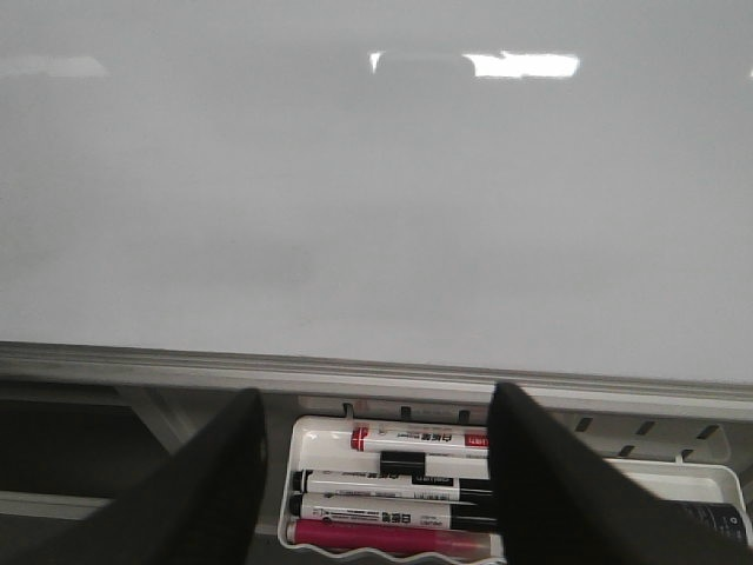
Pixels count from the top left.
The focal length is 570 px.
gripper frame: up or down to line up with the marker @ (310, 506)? down
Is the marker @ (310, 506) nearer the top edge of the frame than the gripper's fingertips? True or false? false
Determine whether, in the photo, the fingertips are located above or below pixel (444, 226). below
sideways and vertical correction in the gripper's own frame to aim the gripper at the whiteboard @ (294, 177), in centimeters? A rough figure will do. left: 4cm, up: 2cm
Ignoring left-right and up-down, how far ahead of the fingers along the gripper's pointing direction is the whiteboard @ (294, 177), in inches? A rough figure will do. 6in
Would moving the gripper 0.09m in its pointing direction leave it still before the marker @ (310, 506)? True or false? true
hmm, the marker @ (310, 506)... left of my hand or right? left
